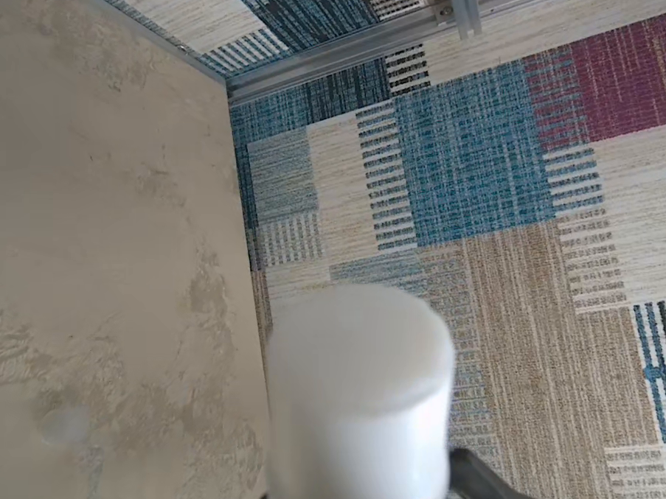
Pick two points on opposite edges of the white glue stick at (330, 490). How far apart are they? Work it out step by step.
Physical size ≈ 2.3 cm
Edges: (268, 490), (447, 490)
Apparent size = 447 − 268 = 179 px
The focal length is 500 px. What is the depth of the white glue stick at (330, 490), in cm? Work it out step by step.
Depth = focal length × physical size / apparent size = 500 × 2.3 / 179 = 6.4 cm
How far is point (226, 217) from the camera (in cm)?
69.6
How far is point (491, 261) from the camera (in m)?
0.686
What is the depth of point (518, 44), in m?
0.688
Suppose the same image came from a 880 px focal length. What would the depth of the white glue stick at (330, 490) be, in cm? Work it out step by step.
Depth = focal length × physical size / apparent size = 880 × 2.3 / 179 = 11.3 cm
